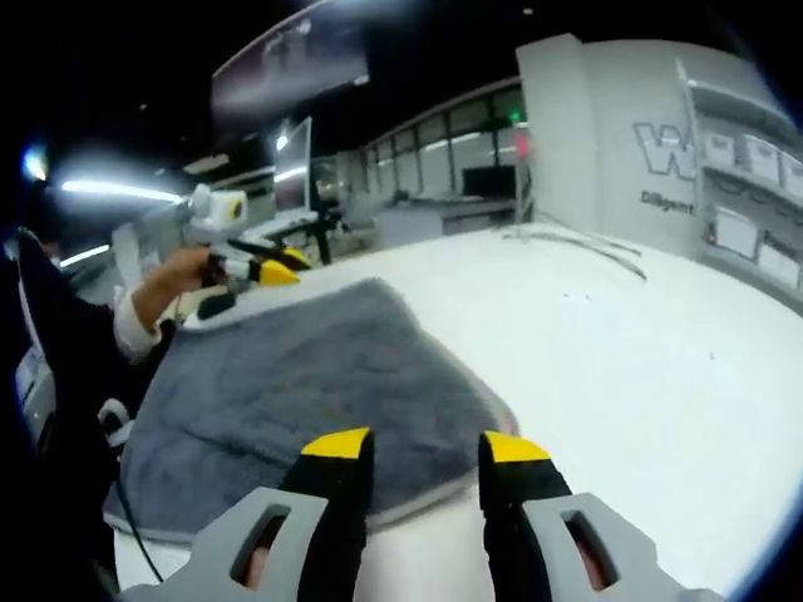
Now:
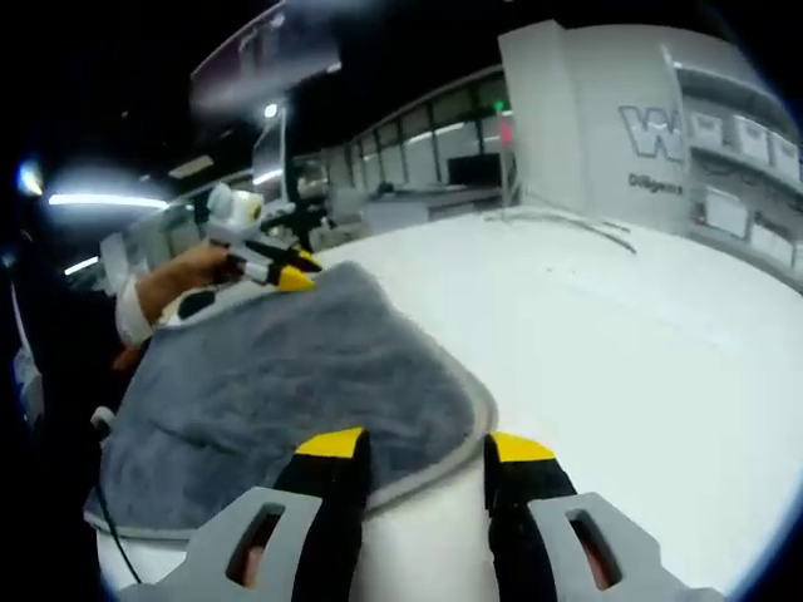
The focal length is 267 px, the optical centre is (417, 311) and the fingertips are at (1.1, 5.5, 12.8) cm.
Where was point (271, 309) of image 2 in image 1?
[297, 318]
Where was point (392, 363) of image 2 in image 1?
[419, 379]
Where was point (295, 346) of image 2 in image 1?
[320, 357]
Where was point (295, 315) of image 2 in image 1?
[321, 327]
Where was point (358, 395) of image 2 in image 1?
[383, 408]
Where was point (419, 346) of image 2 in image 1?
[445, 364]
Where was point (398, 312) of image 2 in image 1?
[423, 330]
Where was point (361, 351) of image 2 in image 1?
[388, 366]
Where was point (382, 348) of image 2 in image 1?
[409, 364]
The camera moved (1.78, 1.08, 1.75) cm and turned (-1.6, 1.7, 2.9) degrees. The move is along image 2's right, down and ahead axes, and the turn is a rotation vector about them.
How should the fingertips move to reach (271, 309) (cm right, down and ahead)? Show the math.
In image 1: (297, 318)
Lens distortion: too large to triangulate
Estimated depth ≈ 28.7 cm
Right of the camera ≈ -17.6 cm
Down from the camera ≈ -0.3 cm
Offset = (right, down, depth) - fingertips = (-17.6, -0.3, 28.7) - (1.1, 5.5, 12.8) = (-18.7, -5.8, 15.9) cm
Between the fingers? no
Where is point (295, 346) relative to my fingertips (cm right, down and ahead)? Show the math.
In image 1: (320, 357)
Lens distortion: too large to triangulate
Estimated depth ≈ 21.2 cm
Right of the camera ≈ -10.6 cm
Down from the camera ≈ 3.0 cm
Offset = (right, down, depth) - fingertips = (-10.6, 3.0, 21.2) - (1.1, 5.5, 12.8) = (-11.7, -2.5, 8.4) cm
Between the fingers? no
